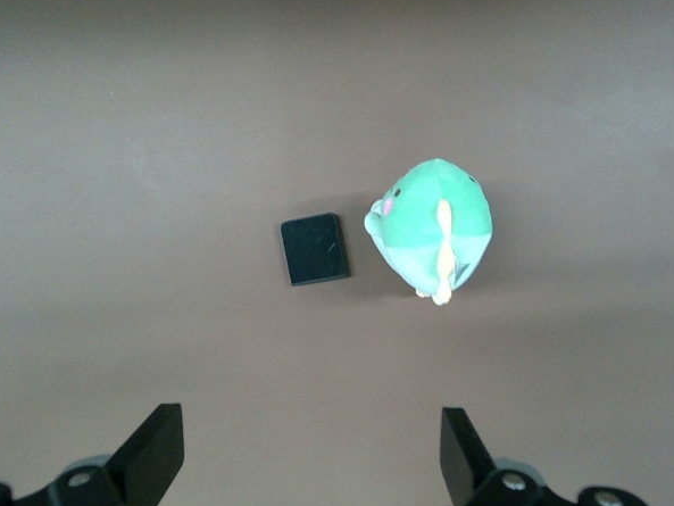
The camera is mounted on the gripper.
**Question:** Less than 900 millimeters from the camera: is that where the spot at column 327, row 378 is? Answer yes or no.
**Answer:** Yes

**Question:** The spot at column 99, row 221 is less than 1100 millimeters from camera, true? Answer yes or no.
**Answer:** Yes

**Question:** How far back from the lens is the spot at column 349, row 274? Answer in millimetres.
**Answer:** ~573 millimeters

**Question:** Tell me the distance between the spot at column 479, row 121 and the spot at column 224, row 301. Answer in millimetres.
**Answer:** ~400 millimeters

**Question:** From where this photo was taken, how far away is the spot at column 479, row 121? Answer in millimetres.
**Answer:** ~538 millimeters

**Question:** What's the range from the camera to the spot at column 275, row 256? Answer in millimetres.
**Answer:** ~578 millimeters

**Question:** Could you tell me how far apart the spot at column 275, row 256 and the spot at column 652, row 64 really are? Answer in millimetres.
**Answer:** ~515 millimeters

